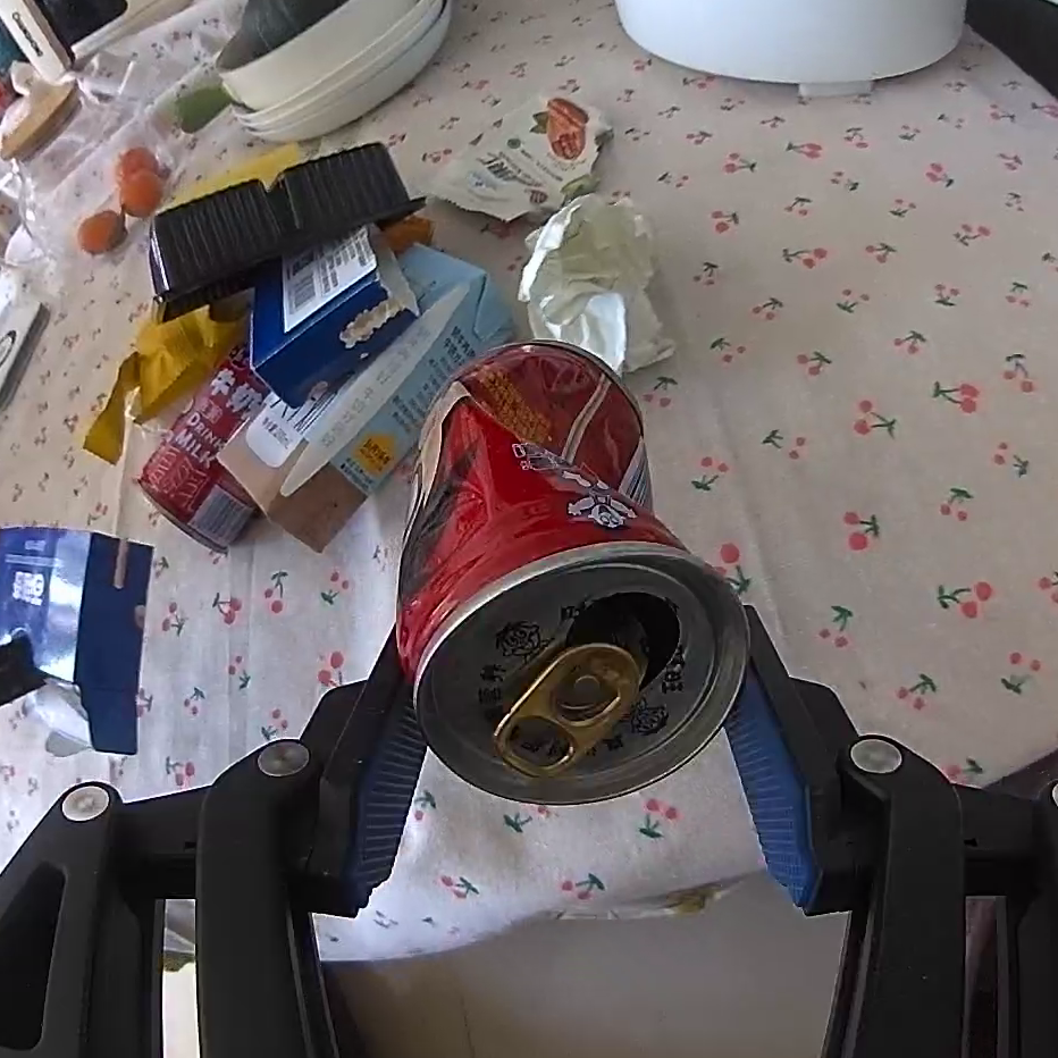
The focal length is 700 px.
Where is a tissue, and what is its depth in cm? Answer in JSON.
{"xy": [585, 280], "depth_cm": 21.6}
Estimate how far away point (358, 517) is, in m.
0.266
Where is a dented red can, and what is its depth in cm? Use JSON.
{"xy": [572, 654], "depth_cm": 9.5}
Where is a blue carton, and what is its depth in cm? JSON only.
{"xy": [55, 588], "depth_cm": 16.6}
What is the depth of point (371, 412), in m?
0.233
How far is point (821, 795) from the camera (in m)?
0.069
